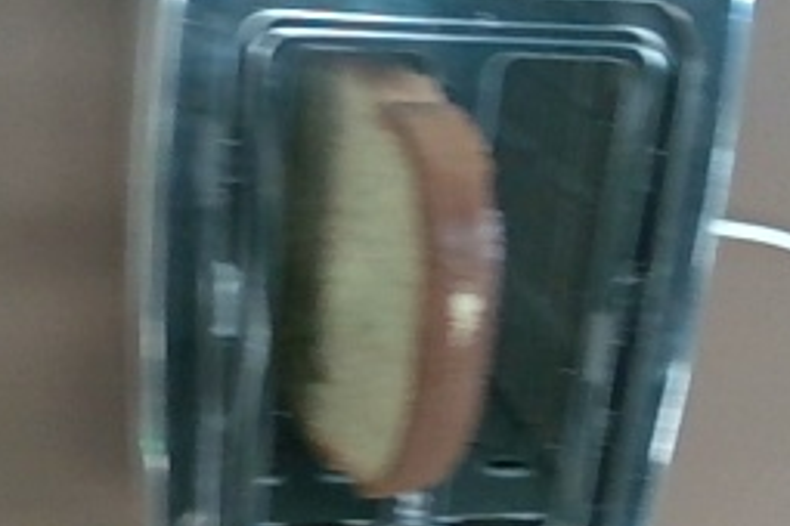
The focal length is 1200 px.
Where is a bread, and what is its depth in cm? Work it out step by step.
Location: (395, 227)
Opposite edges: (386, 494), (400, 70)
Size in the image = √((400 - 386)² + (494 - 70)²) = 424 px
Real size ≈ 10.5 cm
Distance from the camera = focal length · real size / size in the image = 1200 · 10.5 / 424 = 29.7 cm
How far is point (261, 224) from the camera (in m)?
0.312
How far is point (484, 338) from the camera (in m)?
0.272
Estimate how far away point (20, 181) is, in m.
0.476
